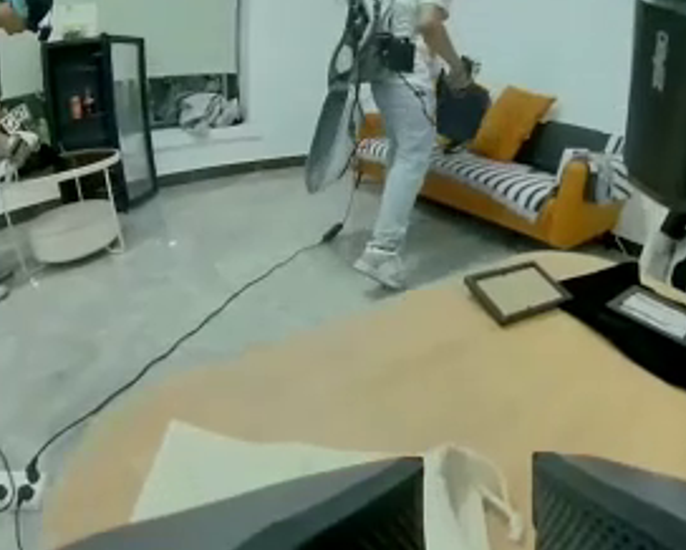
Given the spot at pixel <399, 420> and the spot at pixel <228, 187>, return the one closer to the camera. Answer in a sentence.
Answer: In this photo, of the spot at pixel <399, 420> and the spot at pixel <228, 187>, the one closer to the camera is the spot at pixel <399, 420>.
Are the camera and the spot at pixel <223, 420> less than 30 cm apart? Yes or no?
Answer: no
Which is nearest the camera out of the spot at pixel <223, 13> and the spot at pixel <455, 291>? Answer in a sentence.
Answer: Between the spot at pixel <455, 291> and the spot at pixel <223, 13>, the nearer to the camera turns out to be the spot at pixel <455, 291>.
Are the camera and the spot at pixel <543, 387> less than 66 cm apart? Yes or no?
Answer: yes
